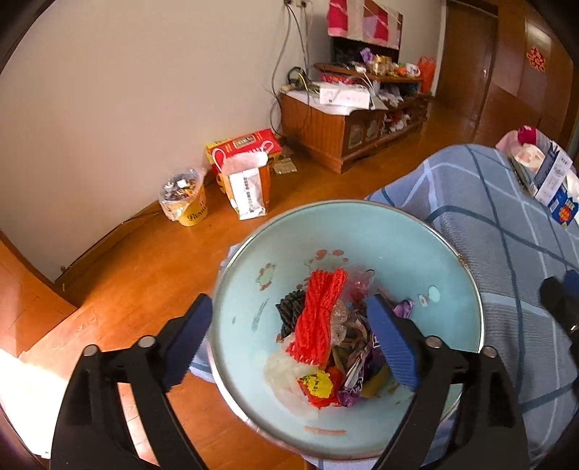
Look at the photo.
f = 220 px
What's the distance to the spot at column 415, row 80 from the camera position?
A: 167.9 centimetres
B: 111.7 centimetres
B
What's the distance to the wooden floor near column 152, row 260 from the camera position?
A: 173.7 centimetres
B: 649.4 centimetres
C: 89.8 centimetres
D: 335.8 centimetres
C
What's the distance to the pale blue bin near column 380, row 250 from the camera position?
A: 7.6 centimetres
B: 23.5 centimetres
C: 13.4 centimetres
B
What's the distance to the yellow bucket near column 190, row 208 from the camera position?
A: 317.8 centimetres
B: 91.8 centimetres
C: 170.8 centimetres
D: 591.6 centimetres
B
